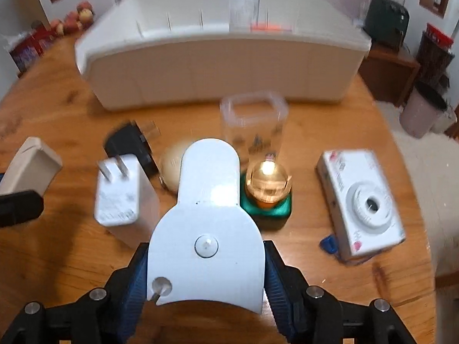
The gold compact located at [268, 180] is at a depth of 5.6 inches.
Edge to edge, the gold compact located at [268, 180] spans 1.2 inches.
